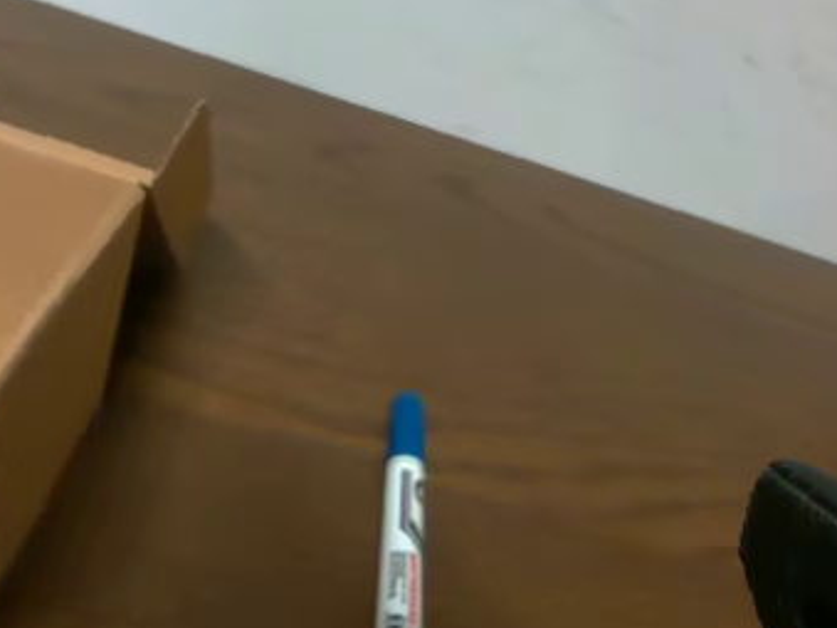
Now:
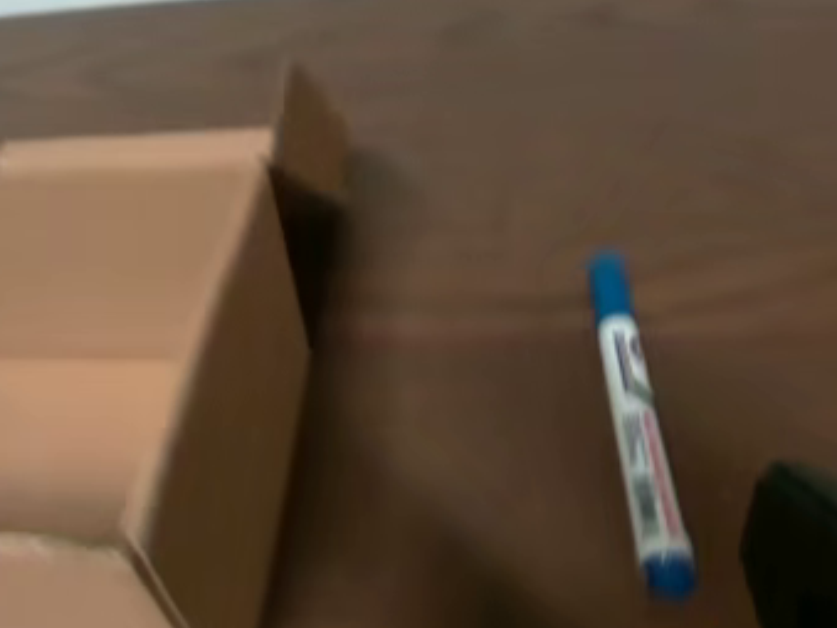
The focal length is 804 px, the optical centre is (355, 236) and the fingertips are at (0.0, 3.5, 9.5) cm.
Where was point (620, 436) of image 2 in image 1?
[384, 569]
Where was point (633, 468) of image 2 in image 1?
[388, 603]
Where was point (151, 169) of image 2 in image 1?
[26, 155]
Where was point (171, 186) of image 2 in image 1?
[39, 181]
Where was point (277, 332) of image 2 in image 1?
[89, 364]
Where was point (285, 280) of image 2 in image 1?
[112, 319]
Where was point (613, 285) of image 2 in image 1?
[413, 427]
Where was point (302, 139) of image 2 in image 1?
[175, 188]
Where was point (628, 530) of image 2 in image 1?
out of view
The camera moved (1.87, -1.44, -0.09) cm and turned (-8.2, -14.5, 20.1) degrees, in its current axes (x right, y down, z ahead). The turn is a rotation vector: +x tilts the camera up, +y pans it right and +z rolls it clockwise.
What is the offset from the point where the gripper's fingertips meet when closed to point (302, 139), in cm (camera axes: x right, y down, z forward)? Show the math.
Same point in image 1: (175, 188)
Lens distortion: small
Corrected for the turn = (175, 188) rotated by (8.2, 14.5, -20.1) degrees = (351, 105)
Disparity in x = 351 - 302 = 49 px
Pixels from centre = 351 - 355 = -4 px
Depth = (focal length * move right - pixels from centre * move ahead) / disparity = (804 * 1.87 - (-4) * (-0.09)) / 49 = (1503.48 - 0.36) / 49 = 1503.12 / 49 = 30.7 cm
Right of the camera = (x - centre x) * depth / focal length = (302 - 355) * 30.7 / 804 = -2.0 cm
Down from the camera = (y - centre y) * depth / focal length = (139 - 236) * 30.7 / 804 = -3.7 cm
From the fingertips = (right, down, depth) - fingertips = (-2.0, -3.7, 30.7) - (0.0, 3.5, 9.5) = (-2.0, -7.2, 21.2) cm
Between the fingers? no
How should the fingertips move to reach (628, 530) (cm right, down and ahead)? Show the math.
Same point in image 1: out of view, so can't triangulate
Estimated depth: about 25.4 cm
Right of the camera = (x - centre x) * depth / focal length = (628 - 355) * 25.4 / 804 = 8.6 cm
Down from the camera = (y - centre y) * depth / focal length = (530 - 236) * 25.4 / 804 = 9.3 cm
From the fingertips = (right, down, depth) - fingertips = (8.6, 9.3, 25.4) - (0.0, 3.5, 9.5) = (8.6, 5.8, 15.9) cm
Between the fingers? no
